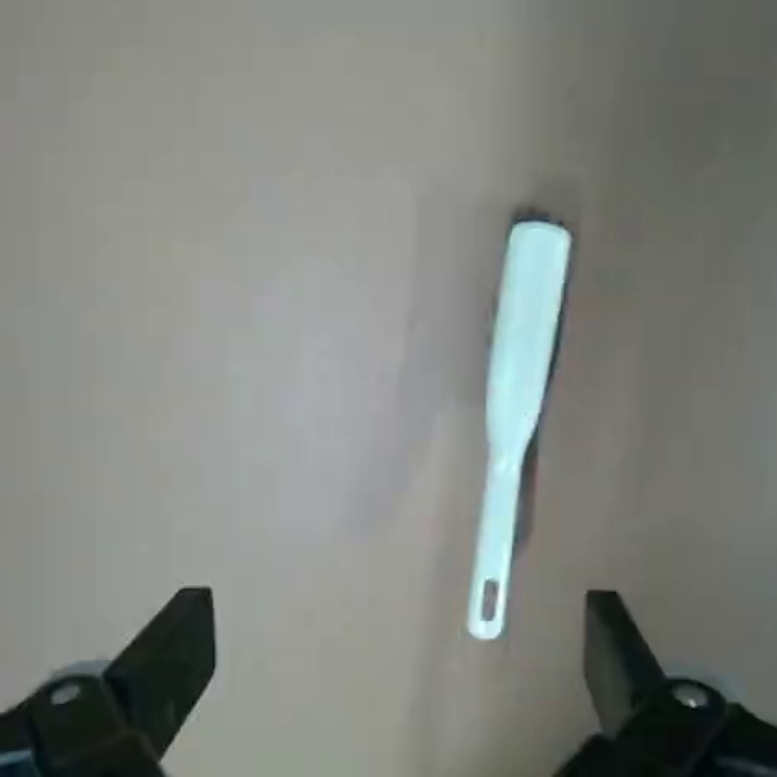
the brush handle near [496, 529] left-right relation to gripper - Right.
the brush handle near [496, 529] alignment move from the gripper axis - Right: 44 millimetres, then down: 71 millimetres.
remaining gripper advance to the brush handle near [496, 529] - 259 millimetres.
